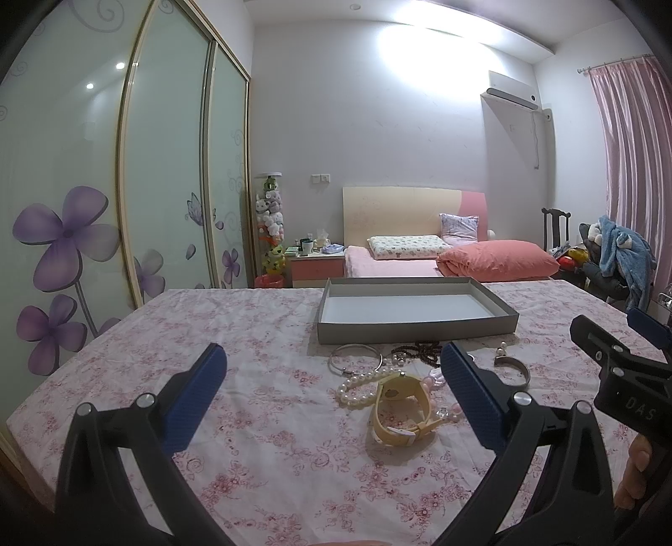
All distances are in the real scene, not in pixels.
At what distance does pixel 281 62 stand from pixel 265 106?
0.555 meters

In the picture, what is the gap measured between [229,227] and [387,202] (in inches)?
55.14

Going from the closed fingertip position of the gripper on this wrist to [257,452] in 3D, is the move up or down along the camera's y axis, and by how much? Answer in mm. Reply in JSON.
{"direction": "down", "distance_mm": 125}

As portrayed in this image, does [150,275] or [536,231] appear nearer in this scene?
[150,275]

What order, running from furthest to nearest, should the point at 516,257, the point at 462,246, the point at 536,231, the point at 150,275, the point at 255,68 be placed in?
the point at 536,231 → the point at 255,68 → the point at 462,246 → the point at 516,257 → the point at 150,275

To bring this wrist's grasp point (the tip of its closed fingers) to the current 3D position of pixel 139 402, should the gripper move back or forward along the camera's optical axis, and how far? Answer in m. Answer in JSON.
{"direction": "back", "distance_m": 0.074}

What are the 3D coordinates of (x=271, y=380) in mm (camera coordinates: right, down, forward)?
(-77, 129, 289)

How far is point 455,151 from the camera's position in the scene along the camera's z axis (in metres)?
2.215

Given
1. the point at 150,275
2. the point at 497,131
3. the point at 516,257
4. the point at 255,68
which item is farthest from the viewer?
the point at 497,131

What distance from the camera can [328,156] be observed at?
7.350 ft

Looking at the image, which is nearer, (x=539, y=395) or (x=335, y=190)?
(x=539, y=395)

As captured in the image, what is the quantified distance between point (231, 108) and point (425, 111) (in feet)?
5.991

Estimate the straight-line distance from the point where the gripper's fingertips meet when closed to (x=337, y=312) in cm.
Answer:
34.5

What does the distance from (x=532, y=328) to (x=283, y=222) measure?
2.290 metres

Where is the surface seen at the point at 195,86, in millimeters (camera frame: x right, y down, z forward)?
(-889, -1192, 1136)

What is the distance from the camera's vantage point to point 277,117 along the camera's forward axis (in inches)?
83.40

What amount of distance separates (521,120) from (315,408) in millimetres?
3510

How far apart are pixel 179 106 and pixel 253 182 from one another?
1220 millimetres

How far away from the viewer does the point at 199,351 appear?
339mm

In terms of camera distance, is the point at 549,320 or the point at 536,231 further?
the point at 536,231

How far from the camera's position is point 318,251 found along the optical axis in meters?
2.234

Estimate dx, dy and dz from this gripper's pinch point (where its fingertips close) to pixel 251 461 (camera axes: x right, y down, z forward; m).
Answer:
(-0.073, 0.128, 0.042)

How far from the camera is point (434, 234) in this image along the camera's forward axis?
2.357 meters

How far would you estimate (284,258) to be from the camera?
2231 millimetres

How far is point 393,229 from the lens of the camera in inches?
92.48

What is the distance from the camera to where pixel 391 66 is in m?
1.958

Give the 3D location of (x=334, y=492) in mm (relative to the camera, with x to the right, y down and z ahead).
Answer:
(0, 170, 147)
